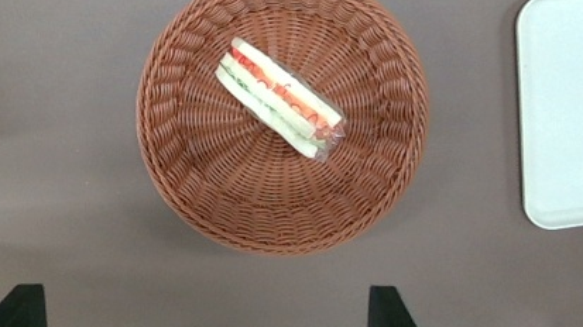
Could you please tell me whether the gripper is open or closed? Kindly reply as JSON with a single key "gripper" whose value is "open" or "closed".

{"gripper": "open"}

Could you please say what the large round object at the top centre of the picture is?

A brown woven basket

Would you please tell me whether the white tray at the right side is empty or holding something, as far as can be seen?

Empty in the visible part

How far must you still advance to be level with the sandwich at <280, 99>? [cm] Answer in JSON.

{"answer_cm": 34.6}

Q: in the end effector's frame, how should the end effector translate to align with the sandwich at <280, 99>? [cm] Answer in JSON. Positive means right and up.

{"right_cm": 4.0, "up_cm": 1.3}

